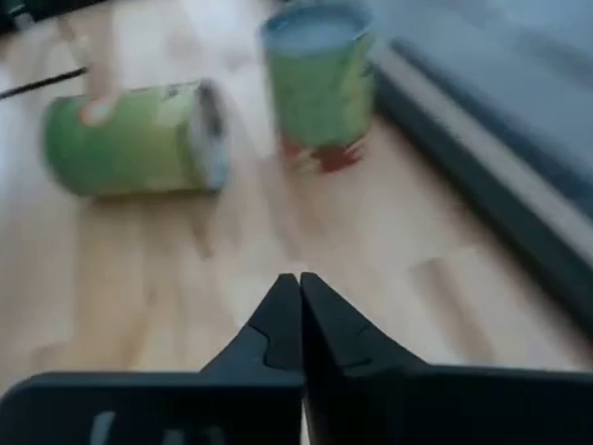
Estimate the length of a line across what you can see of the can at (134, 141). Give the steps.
Physical size: about 6.1 cm
Edge pixels: (129, 91), (140, 192)
Apparent size = sqrt((140 - 129)^2 + (192 - 91)^2) = 102 px
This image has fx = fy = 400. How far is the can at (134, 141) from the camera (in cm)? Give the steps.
Depth = focal length * physical size / apparent size = 400 * 6.1 / 102 = 23.9 cm
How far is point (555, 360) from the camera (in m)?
0.175
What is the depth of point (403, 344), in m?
0.190
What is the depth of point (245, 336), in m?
0.069
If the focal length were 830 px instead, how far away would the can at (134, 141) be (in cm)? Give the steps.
Depth = focal length * physical size / apparent size = 830 * 6.1 / 102 = 49.6 cm
